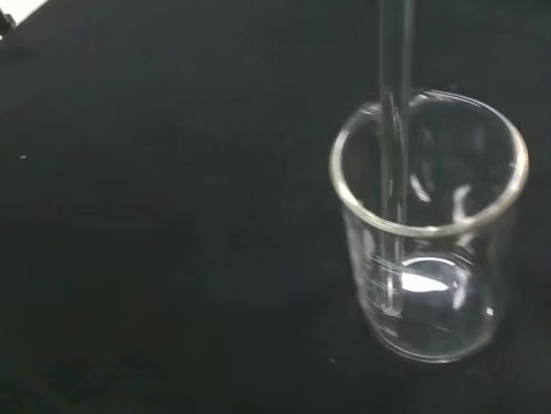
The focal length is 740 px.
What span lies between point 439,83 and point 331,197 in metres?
0.099

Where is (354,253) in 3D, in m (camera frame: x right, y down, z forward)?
(0.030, 0.018, 0.280)

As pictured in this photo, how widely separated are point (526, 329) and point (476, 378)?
3.2 cm

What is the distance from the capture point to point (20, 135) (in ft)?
1.471

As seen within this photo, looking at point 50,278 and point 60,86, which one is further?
point 60,86

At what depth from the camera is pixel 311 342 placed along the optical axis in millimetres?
330

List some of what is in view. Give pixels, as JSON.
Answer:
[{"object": "glass rod", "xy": [395, 72]}]

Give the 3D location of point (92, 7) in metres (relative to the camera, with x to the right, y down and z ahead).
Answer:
(-0.126, -0.139, 0.519)

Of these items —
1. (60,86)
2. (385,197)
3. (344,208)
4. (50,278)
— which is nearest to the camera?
(344,208)

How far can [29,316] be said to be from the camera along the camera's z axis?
0.365 m

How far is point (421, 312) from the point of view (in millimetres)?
284

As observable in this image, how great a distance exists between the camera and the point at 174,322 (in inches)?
13.72

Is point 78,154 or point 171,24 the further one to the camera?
point 171,24

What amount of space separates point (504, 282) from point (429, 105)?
0.079m

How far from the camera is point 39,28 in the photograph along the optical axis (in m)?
0.514

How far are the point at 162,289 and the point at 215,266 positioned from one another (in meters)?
0.027

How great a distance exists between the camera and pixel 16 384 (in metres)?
0.343

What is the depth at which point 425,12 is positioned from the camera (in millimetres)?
456
